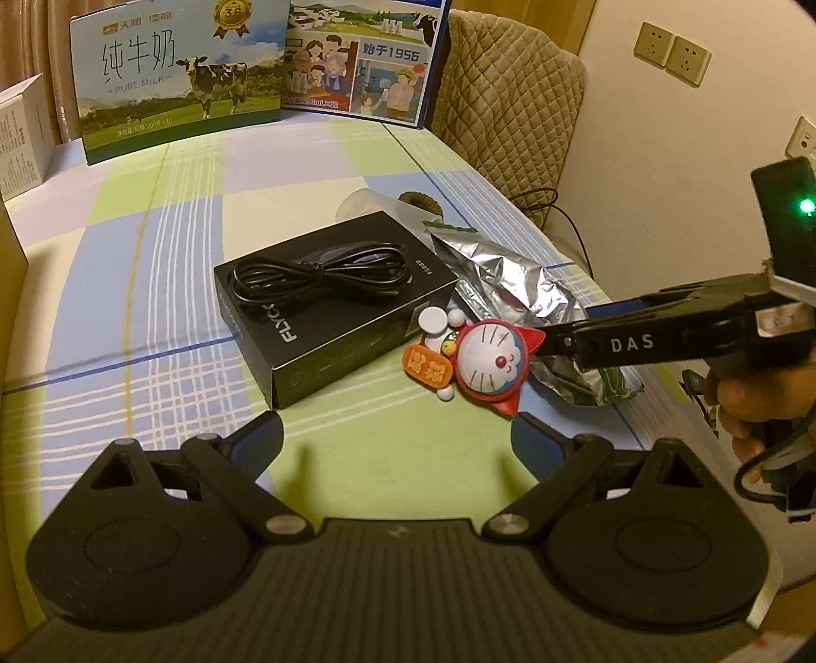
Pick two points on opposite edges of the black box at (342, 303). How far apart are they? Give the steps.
Actual size ≈ 8.7 cm
Edges: (305, 234), (372, 359)
Size in pixels = √((372 − 305)² + (359 − 234)²) = 142 px
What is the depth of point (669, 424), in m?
0.23
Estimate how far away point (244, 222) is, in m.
0.30
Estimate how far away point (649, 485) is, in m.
0.06
